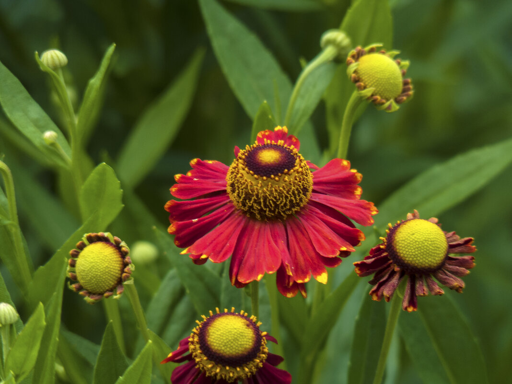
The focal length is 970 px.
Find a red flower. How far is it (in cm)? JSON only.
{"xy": [270, 212], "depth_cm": 22.7}
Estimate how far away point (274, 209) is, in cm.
22.7
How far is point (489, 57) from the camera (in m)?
0.431
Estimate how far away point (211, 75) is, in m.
0.405
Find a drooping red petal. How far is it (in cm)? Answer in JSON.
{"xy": [349, 207], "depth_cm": 23.0}
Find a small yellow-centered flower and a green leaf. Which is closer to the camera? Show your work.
Small yellow-centered flower: at (99, 266), depth ≈ 21.3 cm
Green leaf: at (159, 125), depth ≈ 34.5 cm
Compare the depths: 21.3 < 34.5
Closer to the camera: small yellow-centered flower
